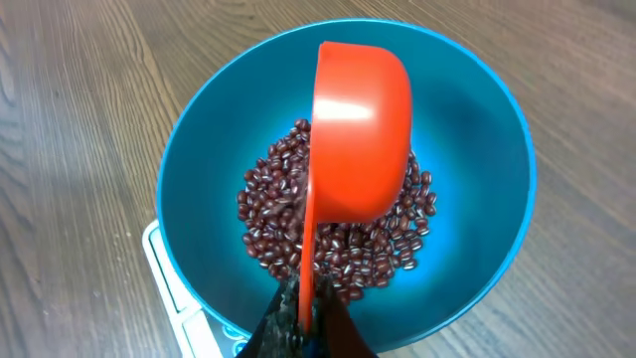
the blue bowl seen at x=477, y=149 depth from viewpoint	167 mm
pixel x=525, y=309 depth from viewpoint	194 mm
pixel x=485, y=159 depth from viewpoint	161 mm
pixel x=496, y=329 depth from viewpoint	191 mm
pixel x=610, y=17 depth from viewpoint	279 mm
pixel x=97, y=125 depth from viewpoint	328 mm
